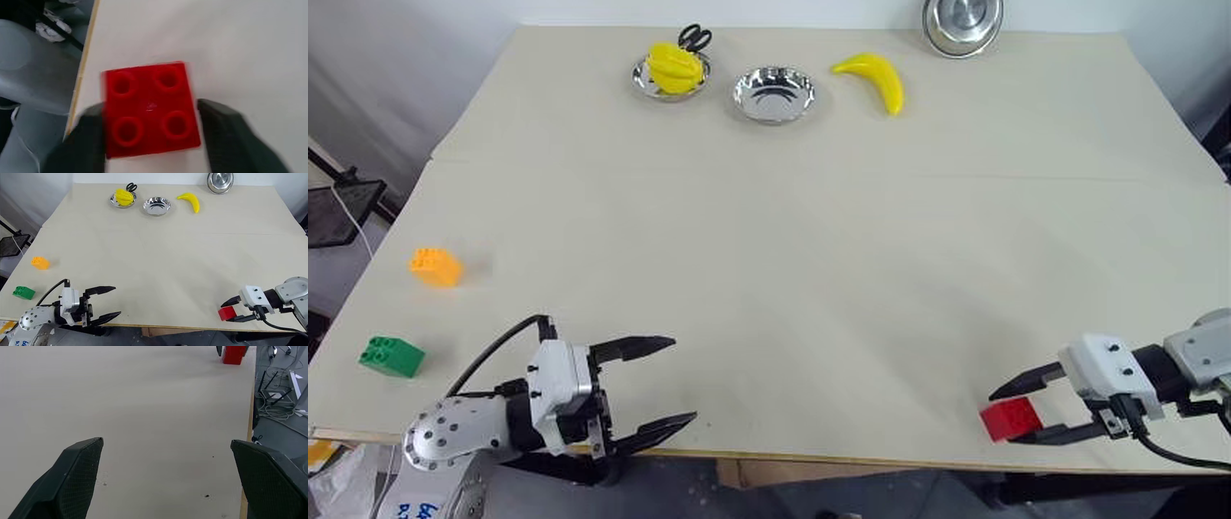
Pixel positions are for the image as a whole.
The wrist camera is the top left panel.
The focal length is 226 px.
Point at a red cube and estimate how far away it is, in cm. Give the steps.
Position in the image: (151, 109)
Edge pixels: (103, 115), (193, 104)
Size in pixels = sqrt((193 - 103)^2 + (115 - 104)^2) = 91 px
Real size ≈ 3.6 cm
Depth = focal length * real size / size in pixels = 226 * 3.6 / 91 = 8.9 cm
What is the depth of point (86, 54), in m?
0.139
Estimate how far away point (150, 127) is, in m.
0.087
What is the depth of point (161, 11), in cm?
14.3
